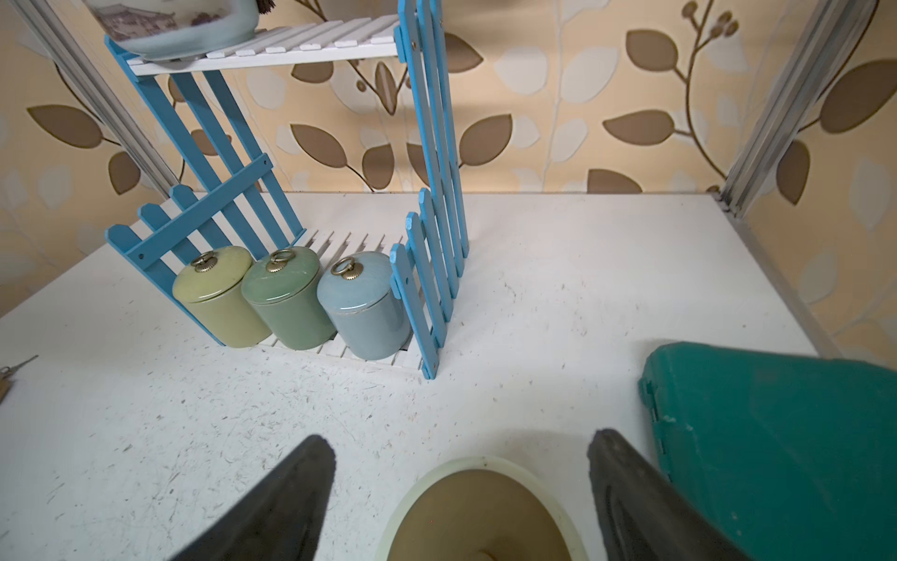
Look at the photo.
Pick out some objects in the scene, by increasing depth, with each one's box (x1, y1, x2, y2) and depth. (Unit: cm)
- round beige bowl: [375, 456, 588, 561]; 17.5 cm
- teal plastic case: [639, 343, 897, 561]; 21.9 cm
- white porcelain pot: [85, 0, 259, 60]; 24.9 cm
- blue white wooden shelf: [128, 15, 399, 76]; 25.1 cm
- blue ceramic jar: [317, 252, 411, 360]; 29.6 cm
- green ceramic jar: [242, 246, 336, 350]; 31.6 cm
- green ceramic jar: [173, 246, 271, 347]; 32.5 cm

